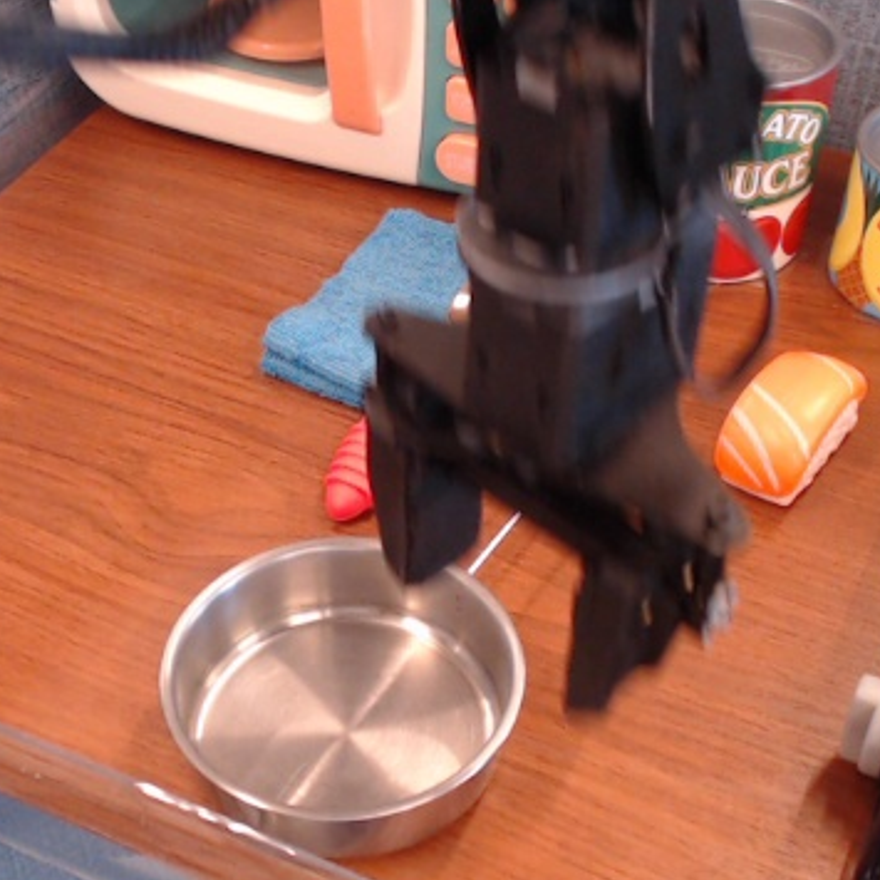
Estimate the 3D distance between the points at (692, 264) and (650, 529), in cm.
5.4
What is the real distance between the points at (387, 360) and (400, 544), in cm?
4.5
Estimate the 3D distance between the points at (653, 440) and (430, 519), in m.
0.067
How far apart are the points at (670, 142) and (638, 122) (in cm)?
0.8
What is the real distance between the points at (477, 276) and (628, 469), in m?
0.053
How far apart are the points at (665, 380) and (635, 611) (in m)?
0.050
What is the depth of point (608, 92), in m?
0.254
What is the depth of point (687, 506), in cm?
29.7
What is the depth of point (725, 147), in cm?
26.9
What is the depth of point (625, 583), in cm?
30.4
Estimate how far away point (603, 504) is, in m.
0.323
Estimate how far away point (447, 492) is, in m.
0.357
